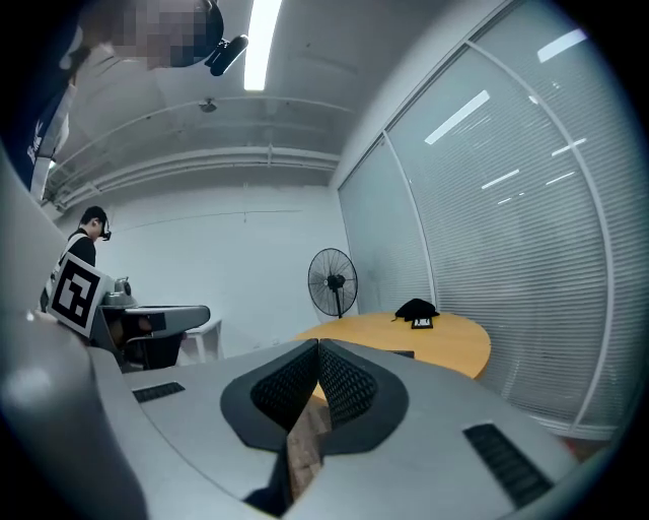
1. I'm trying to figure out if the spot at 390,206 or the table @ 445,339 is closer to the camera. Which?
It looks like the table @ 445,339 is nearer.
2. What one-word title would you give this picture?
Robotics
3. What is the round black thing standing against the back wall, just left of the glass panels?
An electric fan
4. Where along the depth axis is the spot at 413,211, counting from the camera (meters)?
Maybe 1.09 meters.
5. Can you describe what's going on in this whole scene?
A fisheye view shows a white-walled room with a gripper's dark, textured jaws in the foreground and a rounded wooden-topped table beyond them. A person wearing a headset stands at the left near some grey equipment with a black-and-white marker, and part of another person appears at the top left. Large glass panels with blinds line the right side.
